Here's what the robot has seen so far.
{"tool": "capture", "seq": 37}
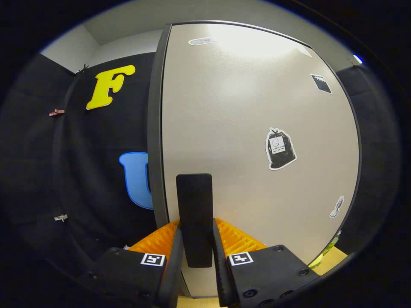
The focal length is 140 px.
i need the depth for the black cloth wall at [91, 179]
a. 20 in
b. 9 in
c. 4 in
a
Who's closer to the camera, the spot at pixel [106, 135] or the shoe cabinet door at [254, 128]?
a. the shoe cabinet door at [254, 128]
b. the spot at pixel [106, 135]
a
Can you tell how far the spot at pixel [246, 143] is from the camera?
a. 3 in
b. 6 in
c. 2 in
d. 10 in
b
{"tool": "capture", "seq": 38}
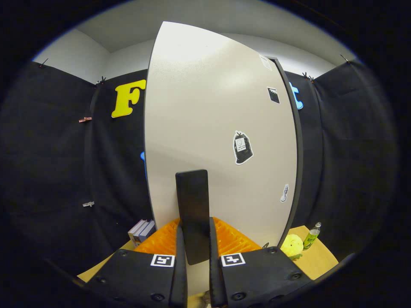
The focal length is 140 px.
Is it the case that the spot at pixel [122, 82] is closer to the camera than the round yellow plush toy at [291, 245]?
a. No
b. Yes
a
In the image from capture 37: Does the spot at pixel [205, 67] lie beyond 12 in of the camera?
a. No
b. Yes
a
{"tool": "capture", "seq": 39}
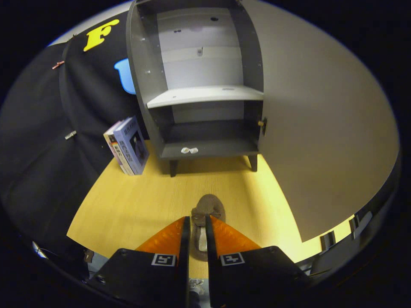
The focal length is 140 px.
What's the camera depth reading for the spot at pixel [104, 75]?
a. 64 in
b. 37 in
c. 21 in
c
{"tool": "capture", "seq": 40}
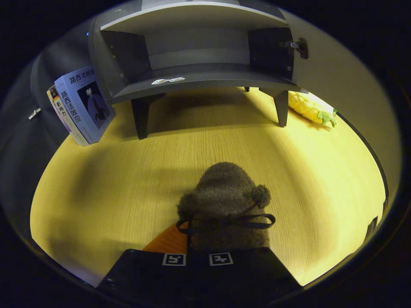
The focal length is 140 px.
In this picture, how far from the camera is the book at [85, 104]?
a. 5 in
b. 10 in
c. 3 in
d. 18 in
b
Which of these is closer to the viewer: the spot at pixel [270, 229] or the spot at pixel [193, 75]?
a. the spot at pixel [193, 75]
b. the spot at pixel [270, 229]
b
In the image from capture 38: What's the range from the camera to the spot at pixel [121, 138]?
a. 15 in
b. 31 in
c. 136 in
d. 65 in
b
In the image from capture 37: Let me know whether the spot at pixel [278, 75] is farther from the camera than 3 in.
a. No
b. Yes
b
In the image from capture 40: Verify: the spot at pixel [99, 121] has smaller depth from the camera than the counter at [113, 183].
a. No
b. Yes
a
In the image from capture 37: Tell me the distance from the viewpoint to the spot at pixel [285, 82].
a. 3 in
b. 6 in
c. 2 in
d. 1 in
b
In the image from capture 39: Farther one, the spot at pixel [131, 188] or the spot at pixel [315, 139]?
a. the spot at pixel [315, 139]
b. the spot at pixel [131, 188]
b
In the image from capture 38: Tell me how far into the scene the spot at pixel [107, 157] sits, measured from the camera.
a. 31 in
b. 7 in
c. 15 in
a
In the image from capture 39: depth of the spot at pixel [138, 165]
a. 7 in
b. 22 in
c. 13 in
b
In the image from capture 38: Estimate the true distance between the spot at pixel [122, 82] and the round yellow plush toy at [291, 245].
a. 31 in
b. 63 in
b
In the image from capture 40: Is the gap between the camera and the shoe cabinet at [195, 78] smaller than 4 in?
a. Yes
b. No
b
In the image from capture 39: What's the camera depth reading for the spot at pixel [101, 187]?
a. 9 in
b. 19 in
b
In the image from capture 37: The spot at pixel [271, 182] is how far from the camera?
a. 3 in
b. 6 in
b
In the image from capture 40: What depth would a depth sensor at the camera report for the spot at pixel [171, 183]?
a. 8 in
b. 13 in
a
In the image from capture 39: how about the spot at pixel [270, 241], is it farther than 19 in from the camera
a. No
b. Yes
a
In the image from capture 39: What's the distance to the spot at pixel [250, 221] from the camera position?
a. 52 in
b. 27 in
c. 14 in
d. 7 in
c
